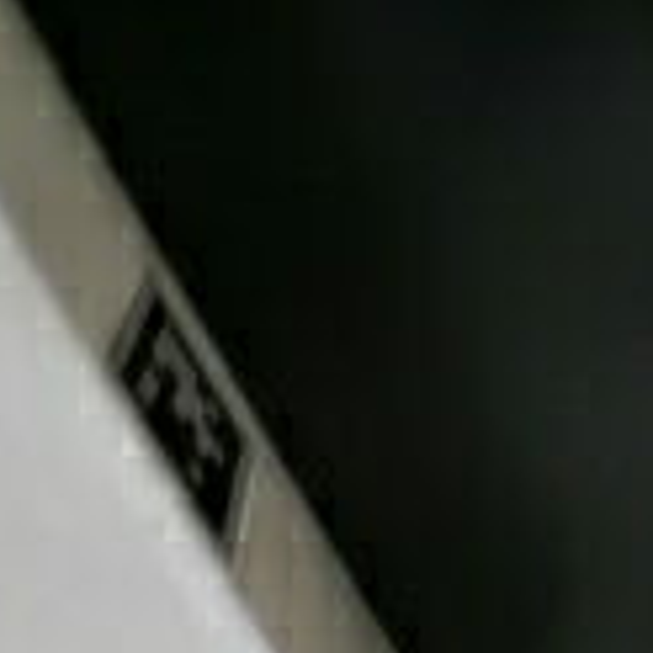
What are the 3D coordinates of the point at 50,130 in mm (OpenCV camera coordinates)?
(-42, -17, 134)

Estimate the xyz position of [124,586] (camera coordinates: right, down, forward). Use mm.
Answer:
(-36, 26, 151)

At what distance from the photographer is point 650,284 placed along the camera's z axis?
0.14 metres

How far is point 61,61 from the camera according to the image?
0.455 ft

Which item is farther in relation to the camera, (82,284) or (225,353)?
(225,353)

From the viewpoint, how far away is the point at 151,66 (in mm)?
138

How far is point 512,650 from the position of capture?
15.5cm

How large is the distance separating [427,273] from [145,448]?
5.0 centimetres

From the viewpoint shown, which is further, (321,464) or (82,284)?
(321,464)

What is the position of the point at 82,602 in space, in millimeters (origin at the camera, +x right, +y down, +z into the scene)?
(-43, 28, 152)

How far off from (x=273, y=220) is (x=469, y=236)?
1.30 inches

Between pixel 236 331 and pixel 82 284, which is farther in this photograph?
pixel 236 331

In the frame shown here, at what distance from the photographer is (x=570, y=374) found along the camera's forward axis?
14.4cm

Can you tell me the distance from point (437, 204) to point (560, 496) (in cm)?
3.8

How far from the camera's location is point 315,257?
142 millimetres

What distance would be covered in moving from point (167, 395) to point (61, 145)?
28 mm

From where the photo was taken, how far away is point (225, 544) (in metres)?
0.12

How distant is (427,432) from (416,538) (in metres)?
0.01

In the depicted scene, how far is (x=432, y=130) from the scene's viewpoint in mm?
137

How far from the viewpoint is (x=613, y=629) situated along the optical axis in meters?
0.15
